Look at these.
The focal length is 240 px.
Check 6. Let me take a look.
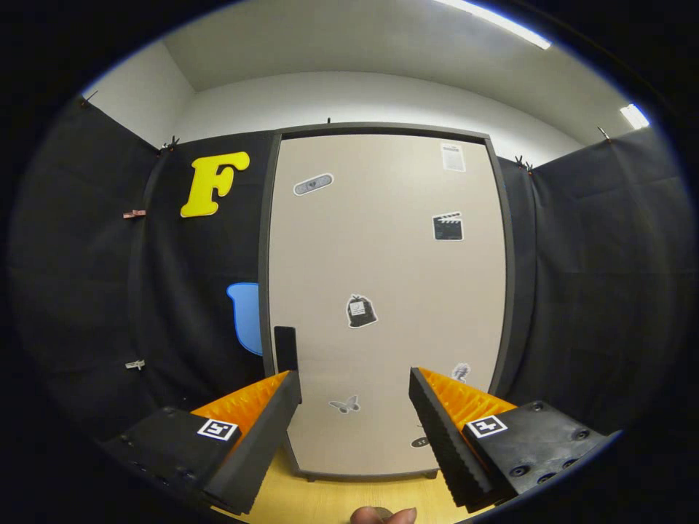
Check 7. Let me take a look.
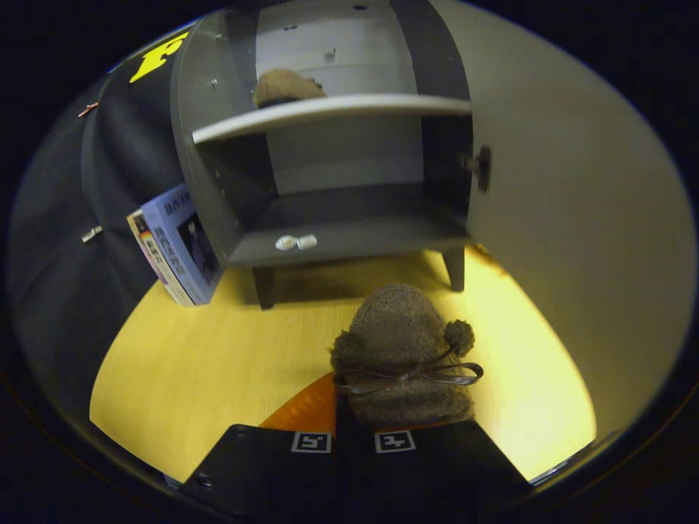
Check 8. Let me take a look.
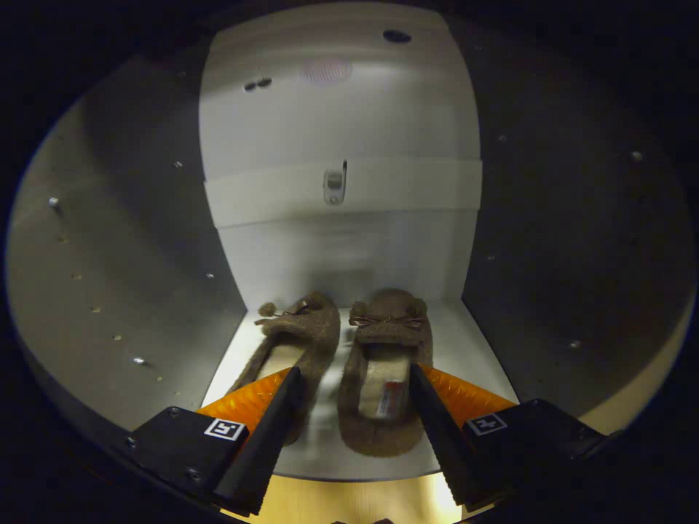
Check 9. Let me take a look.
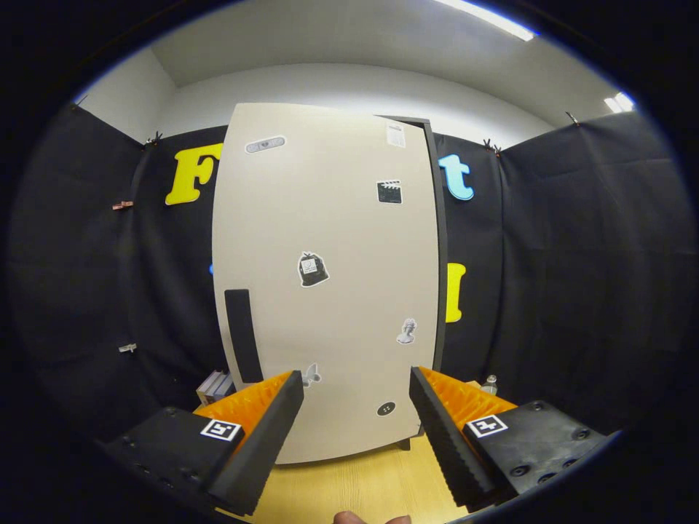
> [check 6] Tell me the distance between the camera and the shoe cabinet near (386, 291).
31.7 cm
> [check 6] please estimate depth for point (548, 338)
77.9 cm
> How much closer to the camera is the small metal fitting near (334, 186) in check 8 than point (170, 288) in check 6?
49.1 cm
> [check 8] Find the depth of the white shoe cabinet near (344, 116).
21.5 cm
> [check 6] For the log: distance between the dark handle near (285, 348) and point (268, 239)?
18.3 cm
